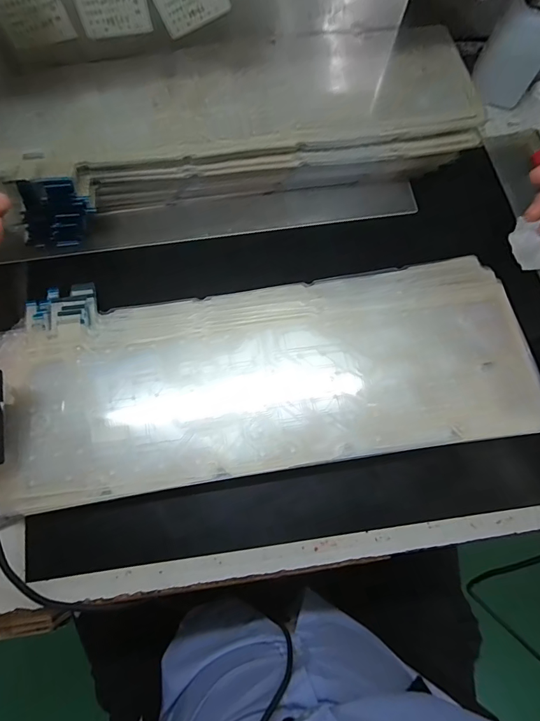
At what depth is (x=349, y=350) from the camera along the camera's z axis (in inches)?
12.85

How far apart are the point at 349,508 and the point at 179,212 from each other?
323 millimetres

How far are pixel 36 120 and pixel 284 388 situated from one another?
335mm

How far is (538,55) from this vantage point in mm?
414

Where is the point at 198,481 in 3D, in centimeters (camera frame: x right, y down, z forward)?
(-5.5, 9.3, 28.8)

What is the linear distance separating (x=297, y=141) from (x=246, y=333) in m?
0.18

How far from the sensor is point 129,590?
283mm

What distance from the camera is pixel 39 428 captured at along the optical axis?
294mm

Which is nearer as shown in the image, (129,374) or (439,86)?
(129,374)

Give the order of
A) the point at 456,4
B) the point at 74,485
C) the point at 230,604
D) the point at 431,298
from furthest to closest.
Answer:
the point at 456,4
the point at 230,604
the point at 431,298
the point at 74,485

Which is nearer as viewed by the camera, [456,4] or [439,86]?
[439,86]

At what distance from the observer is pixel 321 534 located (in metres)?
0.30

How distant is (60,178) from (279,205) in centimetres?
20.0

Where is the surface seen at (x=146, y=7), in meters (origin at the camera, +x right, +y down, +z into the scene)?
(-0.110, -0.307, 0.348)

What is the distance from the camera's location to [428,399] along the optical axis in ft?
1.04

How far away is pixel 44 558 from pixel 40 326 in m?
0.19

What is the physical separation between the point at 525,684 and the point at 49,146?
31.07 inches

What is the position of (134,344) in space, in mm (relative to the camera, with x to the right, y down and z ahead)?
(-116, -13, 323)

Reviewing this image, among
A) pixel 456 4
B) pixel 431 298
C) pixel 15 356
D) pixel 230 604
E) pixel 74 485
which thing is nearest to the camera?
pixel 74 485

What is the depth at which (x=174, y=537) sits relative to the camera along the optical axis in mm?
297

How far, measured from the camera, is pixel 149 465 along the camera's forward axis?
28.8cm

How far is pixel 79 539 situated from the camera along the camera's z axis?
0.29 metres
